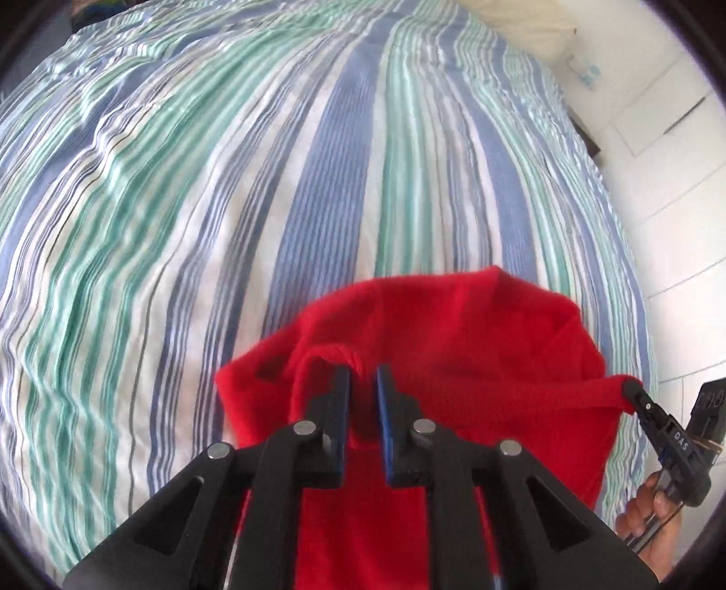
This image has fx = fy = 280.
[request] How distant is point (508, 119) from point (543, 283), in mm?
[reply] About 371 mm apart.
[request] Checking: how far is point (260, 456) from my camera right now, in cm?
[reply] Roughly 6.8 cm from the viewpoint.
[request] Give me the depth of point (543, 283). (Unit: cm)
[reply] The depth is 24.6 cm.
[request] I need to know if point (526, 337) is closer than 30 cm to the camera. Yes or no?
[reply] yes
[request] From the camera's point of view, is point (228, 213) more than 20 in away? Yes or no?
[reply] no
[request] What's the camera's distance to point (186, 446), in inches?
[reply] Depth: 4.7 in.
